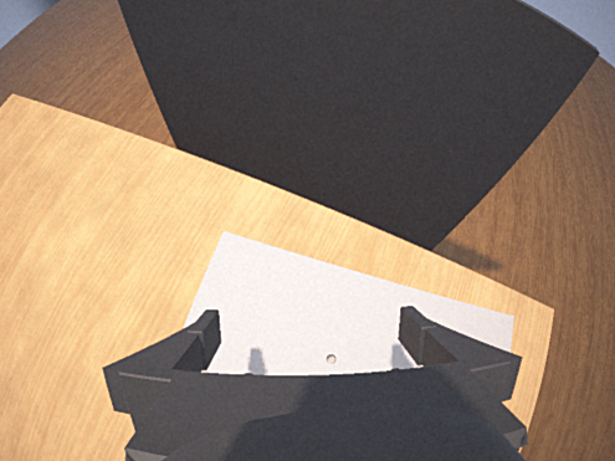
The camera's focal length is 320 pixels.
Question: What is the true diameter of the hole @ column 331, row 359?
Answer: 0.6 cm

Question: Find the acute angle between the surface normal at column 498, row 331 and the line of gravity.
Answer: 0°

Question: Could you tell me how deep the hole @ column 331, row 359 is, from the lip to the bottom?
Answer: 0.7 cm

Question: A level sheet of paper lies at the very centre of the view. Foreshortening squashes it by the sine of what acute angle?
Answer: 65°

